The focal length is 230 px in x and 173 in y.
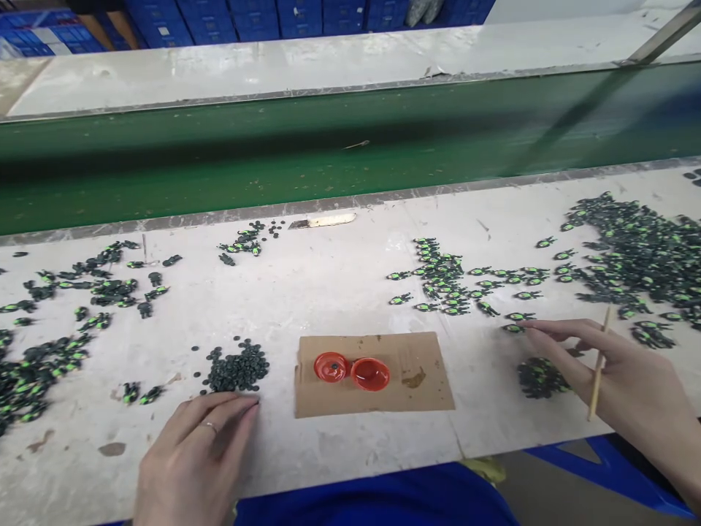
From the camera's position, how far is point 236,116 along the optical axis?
45.2cm

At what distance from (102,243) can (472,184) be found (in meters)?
0.602

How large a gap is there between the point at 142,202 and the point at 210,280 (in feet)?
0.749

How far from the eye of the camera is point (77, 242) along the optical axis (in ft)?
0.932

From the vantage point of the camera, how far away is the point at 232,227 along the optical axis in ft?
1.062

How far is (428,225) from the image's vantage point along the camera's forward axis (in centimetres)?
36.9

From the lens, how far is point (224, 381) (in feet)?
0.762

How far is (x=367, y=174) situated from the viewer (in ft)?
1.369

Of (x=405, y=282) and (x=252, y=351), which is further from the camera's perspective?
(x=405, y=282)

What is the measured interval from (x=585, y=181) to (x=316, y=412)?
0.616 m

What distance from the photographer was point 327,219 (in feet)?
1.143

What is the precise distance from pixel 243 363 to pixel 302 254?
0.193 meters

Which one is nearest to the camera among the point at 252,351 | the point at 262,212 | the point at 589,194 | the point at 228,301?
the point at 252,351

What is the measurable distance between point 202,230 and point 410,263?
31.4cm

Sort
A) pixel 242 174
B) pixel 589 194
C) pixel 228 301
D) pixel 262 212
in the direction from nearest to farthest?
1. pixel 228 301
2. pixel 262 212
3. pixel 242 174
4. pixel 589 194

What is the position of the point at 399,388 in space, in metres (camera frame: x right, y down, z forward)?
(0.051, 0.180, 0.256)

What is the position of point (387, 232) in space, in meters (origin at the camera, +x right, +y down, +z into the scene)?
(0.052, -0.060, 0.353)

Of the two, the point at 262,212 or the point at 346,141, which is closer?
the point at 262,212

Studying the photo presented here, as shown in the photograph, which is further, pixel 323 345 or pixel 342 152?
pixel 342 152

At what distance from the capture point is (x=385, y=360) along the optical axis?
267 millimetres

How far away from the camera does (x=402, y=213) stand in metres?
0.372

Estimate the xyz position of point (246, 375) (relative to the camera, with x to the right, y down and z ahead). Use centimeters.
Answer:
(-11.7, 16.5, 23.9)

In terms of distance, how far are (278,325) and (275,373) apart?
6.7 centimetres
